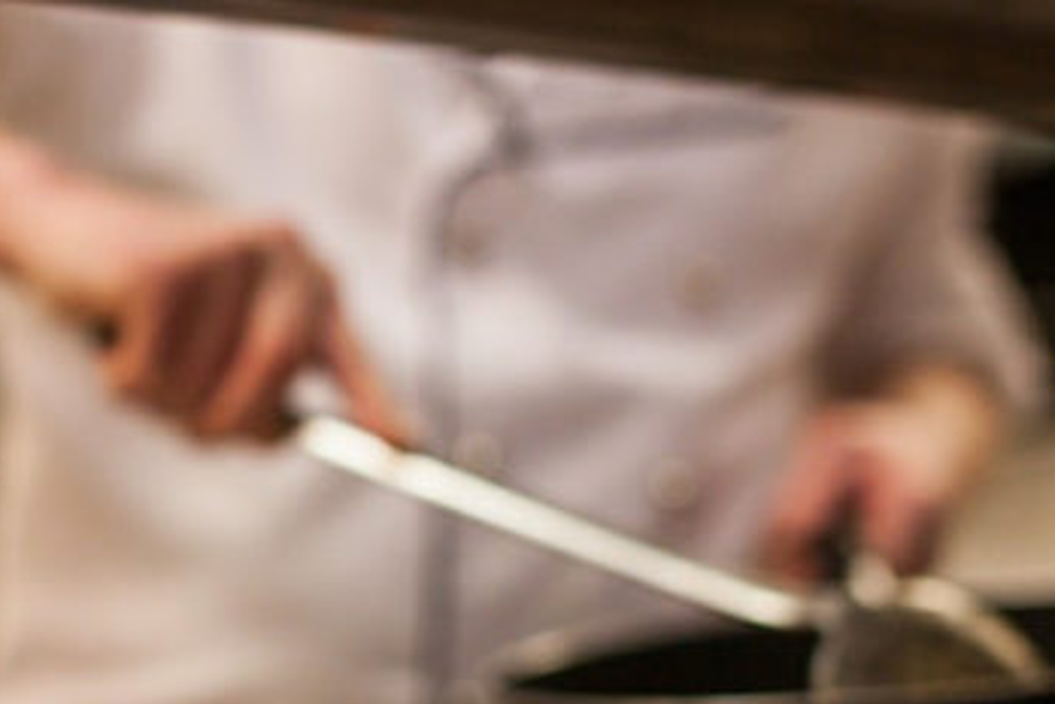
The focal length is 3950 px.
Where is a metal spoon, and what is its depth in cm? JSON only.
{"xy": [844, 614], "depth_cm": 139.9}
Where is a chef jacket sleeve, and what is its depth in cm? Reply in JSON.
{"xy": [938, 277], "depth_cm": 181.8}
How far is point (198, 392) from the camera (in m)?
1.316
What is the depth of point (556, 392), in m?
1.661
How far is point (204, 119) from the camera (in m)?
1.645
